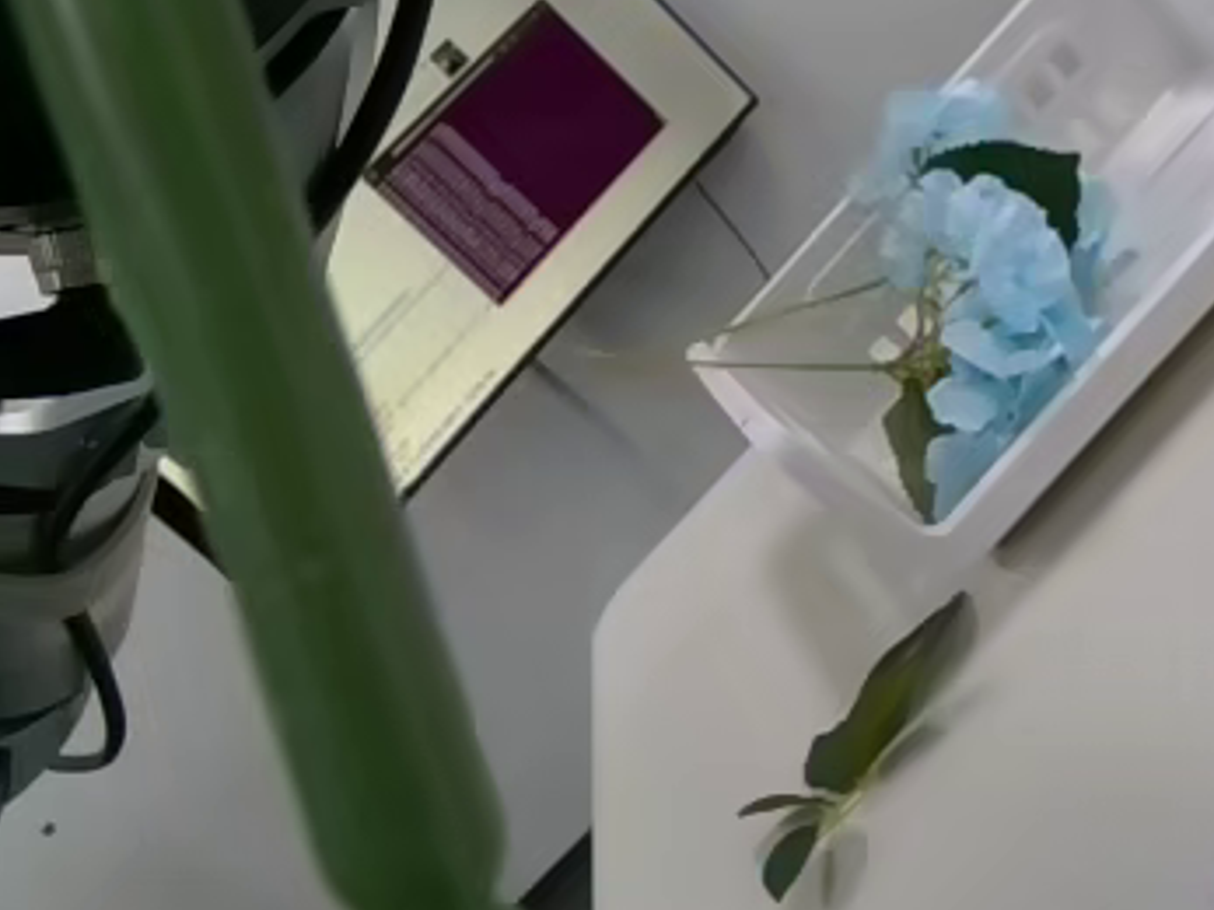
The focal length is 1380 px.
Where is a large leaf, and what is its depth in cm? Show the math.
Location: (897, 691)
Edge pixels: (820, 789), (967, 602)
Span in pixels = √((967 − 820)² + (789 − 602)²) = 238 px
True span ≈ 10.5 cm
Depth = focal length × true span / span in pixels = 1380 × 10.5 / 238 = 60.9 cm
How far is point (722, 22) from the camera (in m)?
2.236
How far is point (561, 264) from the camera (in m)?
2.061
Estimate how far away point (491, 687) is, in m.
2.539
